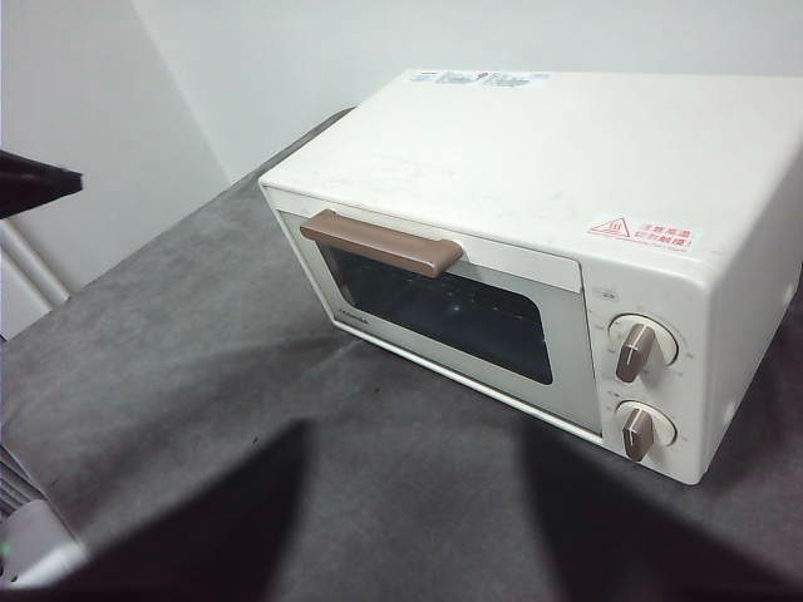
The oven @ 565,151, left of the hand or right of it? right
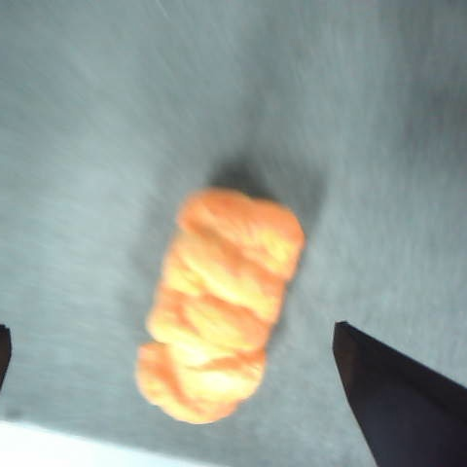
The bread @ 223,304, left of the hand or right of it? right
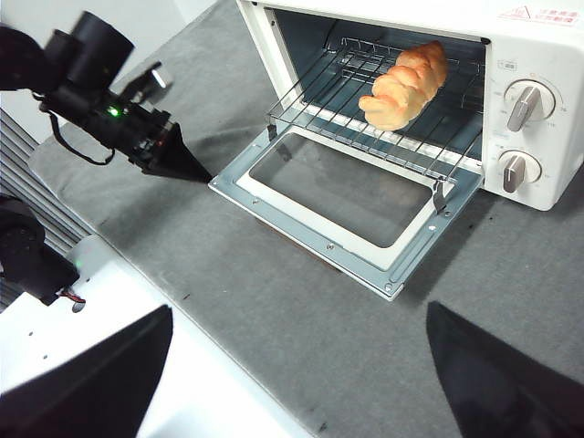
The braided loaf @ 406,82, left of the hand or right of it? right
